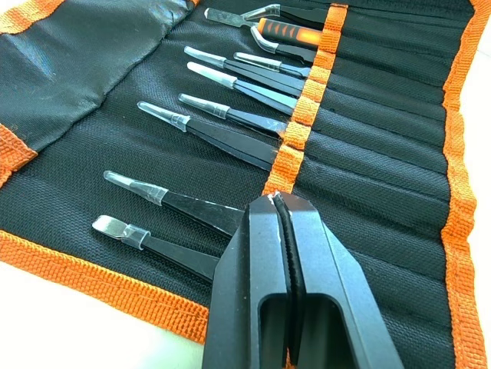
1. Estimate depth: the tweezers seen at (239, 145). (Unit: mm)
Roughly 129 mm
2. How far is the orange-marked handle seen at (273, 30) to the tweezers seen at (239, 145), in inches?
Roughly 3.5 in
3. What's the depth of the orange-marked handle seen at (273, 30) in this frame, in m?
Roughly 0.176 m
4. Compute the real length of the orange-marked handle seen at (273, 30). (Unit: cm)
Roughly 3.7 cm
